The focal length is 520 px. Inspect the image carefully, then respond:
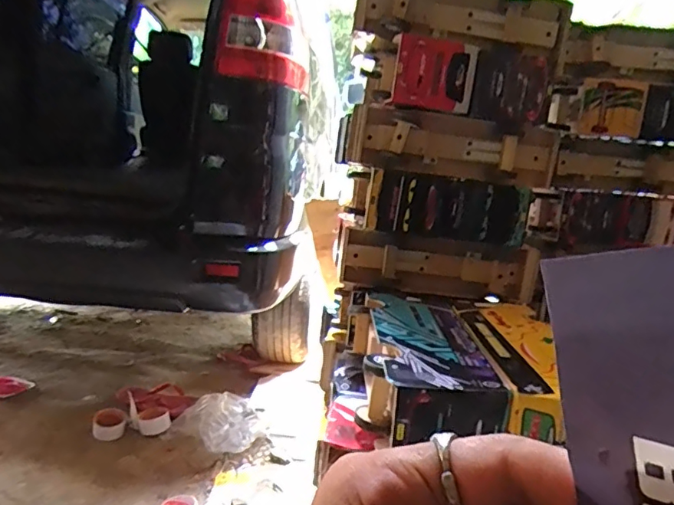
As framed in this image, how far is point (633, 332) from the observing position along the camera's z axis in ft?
0.400

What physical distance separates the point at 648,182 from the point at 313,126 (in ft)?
5.820

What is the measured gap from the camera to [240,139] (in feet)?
4.987

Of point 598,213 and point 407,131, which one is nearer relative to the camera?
point 407,131

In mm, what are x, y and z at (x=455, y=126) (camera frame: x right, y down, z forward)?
(198, -210, 864)

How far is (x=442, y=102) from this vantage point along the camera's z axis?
835mm

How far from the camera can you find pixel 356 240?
956mm

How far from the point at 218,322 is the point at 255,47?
1401 mm

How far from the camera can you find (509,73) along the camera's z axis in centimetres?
82.3

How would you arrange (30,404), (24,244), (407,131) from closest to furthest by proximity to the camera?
(407,131) → (24,244) → (30,404)

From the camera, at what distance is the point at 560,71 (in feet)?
3.228

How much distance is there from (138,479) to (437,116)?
1.092m

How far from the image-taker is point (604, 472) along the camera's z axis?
4.85 inches

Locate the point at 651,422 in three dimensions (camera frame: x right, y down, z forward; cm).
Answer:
(7.2, 3.9, 11.9)

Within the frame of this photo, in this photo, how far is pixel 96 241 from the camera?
1.257m

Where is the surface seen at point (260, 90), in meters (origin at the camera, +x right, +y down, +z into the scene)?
(-0.201, -0.423, 1.359)

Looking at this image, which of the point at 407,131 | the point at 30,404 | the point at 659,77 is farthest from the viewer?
the point at 30,404

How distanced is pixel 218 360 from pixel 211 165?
78.0 centimetres

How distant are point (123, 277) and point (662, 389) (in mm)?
1273

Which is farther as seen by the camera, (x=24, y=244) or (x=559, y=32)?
(x=24, y=244)

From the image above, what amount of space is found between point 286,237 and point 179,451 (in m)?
0.632

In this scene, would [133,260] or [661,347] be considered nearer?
[661,347]

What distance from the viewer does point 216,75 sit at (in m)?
1.269
